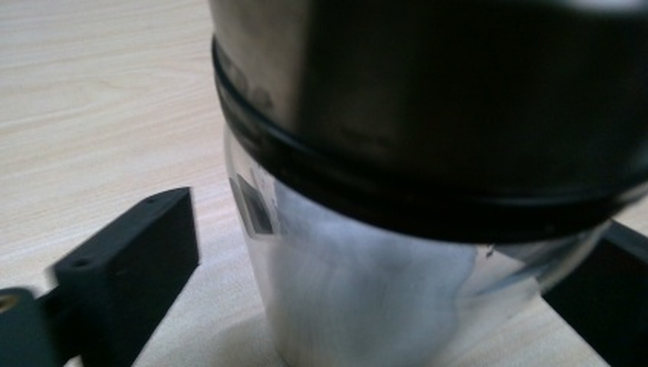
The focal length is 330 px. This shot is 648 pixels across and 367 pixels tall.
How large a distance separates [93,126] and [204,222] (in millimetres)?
96

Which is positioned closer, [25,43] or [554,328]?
[554,328]

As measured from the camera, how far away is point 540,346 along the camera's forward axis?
117mm

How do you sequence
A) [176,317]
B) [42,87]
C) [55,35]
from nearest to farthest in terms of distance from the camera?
[176,317], [42,87], [55,35]

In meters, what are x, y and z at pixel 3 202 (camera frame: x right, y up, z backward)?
(-0.140, -0.008, -0.144)

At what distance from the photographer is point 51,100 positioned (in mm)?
193

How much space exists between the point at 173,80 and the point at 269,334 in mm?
172

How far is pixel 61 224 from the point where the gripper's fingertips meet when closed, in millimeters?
123

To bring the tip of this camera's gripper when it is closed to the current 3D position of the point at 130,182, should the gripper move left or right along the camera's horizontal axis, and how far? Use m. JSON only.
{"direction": "left", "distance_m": 0.100}

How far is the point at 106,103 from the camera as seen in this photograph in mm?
193

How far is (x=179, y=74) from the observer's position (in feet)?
0.71

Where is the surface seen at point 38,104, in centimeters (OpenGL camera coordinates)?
(-16.4, 4.6, -18.9)

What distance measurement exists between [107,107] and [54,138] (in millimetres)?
32

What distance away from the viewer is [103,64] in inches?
8.66

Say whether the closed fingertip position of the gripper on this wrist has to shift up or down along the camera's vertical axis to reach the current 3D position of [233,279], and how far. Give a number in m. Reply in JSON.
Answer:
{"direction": "down", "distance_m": 0.029}

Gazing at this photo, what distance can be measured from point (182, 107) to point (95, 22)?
0.14 meters

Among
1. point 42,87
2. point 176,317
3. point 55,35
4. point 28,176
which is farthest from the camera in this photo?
point 55,35

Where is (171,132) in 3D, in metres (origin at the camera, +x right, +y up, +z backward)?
(-0.083, 0.028, -0.179)

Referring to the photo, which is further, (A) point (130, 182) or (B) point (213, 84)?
(B) point (213, 84)

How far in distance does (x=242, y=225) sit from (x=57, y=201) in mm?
87

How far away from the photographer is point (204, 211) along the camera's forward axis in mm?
146

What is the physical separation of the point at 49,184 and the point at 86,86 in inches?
3.21

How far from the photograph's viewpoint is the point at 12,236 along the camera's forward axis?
0.13 metres

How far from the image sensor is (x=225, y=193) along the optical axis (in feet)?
0.49

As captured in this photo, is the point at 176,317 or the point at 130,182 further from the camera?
the point at 130,182

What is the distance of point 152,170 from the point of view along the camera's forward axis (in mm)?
161

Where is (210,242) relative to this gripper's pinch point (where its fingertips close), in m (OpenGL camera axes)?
(-0.057, -0.017, -0.024)
